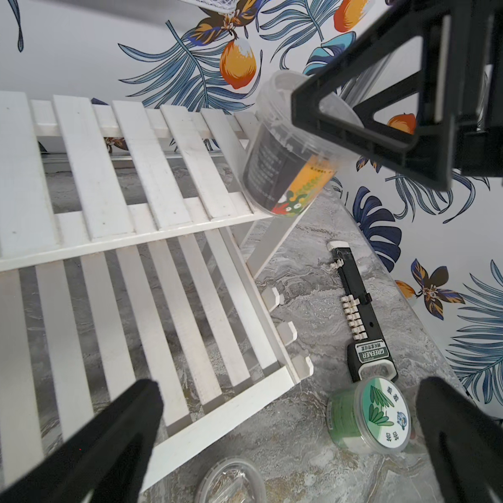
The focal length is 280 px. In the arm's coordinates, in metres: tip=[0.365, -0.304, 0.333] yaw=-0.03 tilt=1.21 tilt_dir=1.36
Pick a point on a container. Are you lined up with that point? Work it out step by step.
Container: pixel (286, 147)
Spot straight below the gripper: (186, 448)
Offset right in the image ≈ -0.006 m, after correcting for the viewing angle (in raw pixels, the point is right of the landing spot)
Offset up in the image ≈ 0.124 m
Image right, in the arm's axes = (cos(yaw), sin(yaw)) = (cos(-0.03), sin(-0.03)) = (1.000, -0.030)
Image up, in the arm's axes = (-sin(yaw), cos(yaw)) = (0.030, 1.000)
Move = offset right · image right + offset up · image up = -0.006 · (1.000, -0.030) + 0.124 · (0.030, 1.000) = (-0.002, 0.124) m
Goal = tip + move = (0.365, -0.304) + (-0.002, 0.124) = (0.363, -0.180) m
Distance to move = √((-0.002)² + 0.124²) = 0.124 m
Lined up (within 0.02 m)? 0.124 ≥ 0.02, so no
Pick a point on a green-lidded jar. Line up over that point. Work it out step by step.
Green-lidded jar: pixel (372, 418)
Spot straight below the gripper: (186, 448)
Offset right in the image ≈ 0.234 m
Offset up in the image ≈ 0.044 m
Image right, in the arm's axes = (cos(yaw), sin(yaw)) = (cos(-0.03), sin(-0.03)) = (1.000, -0.030)
Image up, in the arm's axes = (-sin(yaw), cos(yaw)) = (0.030, 1.000)
Move = offset right · image right + offset up · image up = 0.234 · (1.000, -0.030) + 0.044 · (0.030, 1.000) = (0.235, 0.037) m
Goal = tip + move = (0.365, -0.304) + (0.235, 0.037) = (0.600, -0.267) m
Distance to move = √(0.235² + 0.037²) = 0.238 m
Already lined up (within 0.02 m)? 0.238 ≥ 0.02, so no
